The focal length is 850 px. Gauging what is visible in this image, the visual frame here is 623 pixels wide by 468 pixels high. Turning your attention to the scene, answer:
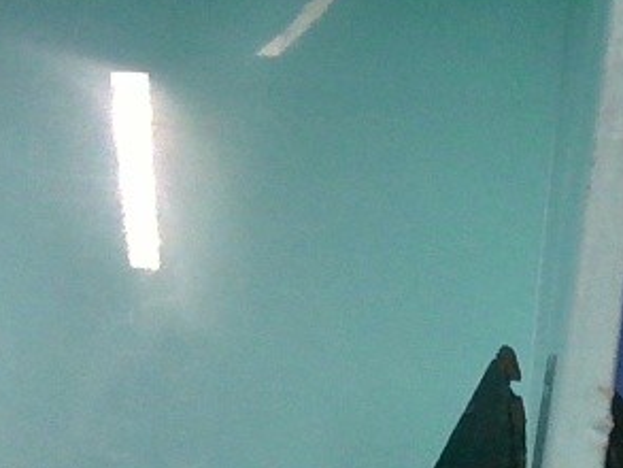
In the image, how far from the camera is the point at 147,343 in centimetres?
17.3

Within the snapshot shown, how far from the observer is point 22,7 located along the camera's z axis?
198mm

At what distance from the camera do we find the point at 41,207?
0.612 ft

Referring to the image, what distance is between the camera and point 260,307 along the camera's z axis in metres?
0.17

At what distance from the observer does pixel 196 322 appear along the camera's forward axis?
0.17 metres

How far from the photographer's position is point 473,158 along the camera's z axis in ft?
0.54

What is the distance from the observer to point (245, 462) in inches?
6.38

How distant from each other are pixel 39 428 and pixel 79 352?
0.01 m

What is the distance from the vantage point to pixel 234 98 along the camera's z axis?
181 mm

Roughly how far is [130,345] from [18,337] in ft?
0.07

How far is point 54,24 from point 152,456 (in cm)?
9.5

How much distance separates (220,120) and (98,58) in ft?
0.10

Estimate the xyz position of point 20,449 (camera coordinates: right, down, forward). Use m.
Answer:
(-0.053, 0.040, 0.173)

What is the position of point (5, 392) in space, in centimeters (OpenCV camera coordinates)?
(-5.7, 3.0, 17.7)

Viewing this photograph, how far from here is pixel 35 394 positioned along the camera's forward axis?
176 mm

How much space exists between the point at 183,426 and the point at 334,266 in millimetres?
40

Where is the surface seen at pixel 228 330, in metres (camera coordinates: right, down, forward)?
(-0.015, 0.018, 0.170)

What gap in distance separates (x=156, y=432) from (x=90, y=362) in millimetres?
20
